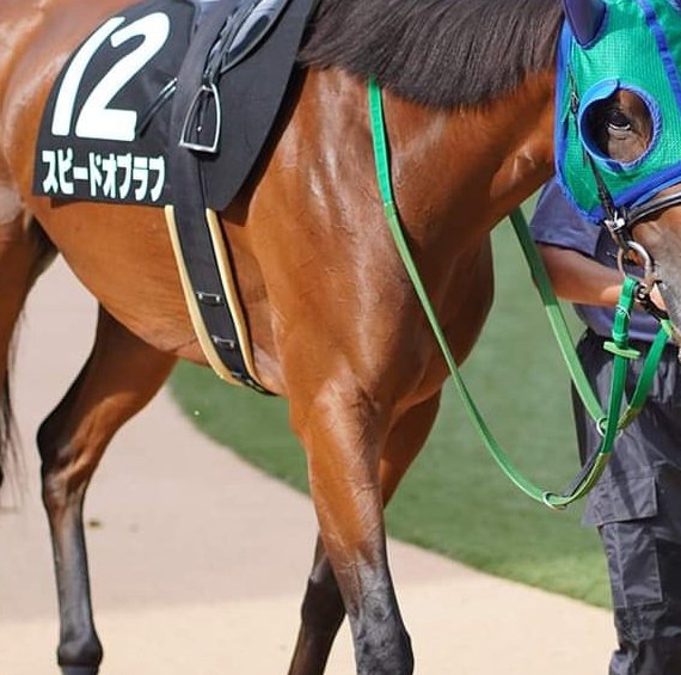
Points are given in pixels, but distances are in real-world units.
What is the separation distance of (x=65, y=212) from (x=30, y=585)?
2.94 meters

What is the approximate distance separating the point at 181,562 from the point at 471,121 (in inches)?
198

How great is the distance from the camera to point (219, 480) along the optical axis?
43.6 ft

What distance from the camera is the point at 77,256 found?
8.46m

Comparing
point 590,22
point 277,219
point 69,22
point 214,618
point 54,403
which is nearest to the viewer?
point 590,22

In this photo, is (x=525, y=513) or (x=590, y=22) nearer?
(x=590, y=22)

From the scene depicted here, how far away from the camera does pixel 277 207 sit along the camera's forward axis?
714 cm

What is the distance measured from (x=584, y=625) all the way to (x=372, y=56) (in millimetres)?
3742

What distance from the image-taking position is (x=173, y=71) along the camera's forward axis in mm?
7844

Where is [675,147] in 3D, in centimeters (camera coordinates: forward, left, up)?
(593, -50, 29)

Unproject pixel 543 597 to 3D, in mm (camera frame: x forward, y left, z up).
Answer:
(10880, -559, -719)

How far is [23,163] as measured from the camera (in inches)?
341

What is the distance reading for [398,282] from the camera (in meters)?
6.82

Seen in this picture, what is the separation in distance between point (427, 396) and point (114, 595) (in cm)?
371

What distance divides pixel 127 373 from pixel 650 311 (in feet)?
10.1

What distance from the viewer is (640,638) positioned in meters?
7.14

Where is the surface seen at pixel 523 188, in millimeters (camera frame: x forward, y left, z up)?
(6716, -312, 254)

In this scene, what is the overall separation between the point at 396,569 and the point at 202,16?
145 inches

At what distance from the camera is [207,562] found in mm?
11528

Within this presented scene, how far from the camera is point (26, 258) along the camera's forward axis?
8976 mm

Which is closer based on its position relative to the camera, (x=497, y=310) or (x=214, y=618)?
(x=214, y=618)

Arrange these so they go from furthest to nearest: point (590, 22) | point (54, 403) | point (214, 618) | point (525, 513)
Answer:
point (54, 403) > point (525, 513) > point (214, 618) > point (590, 22)

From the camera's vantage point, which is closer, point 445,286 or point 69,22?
point 445,286
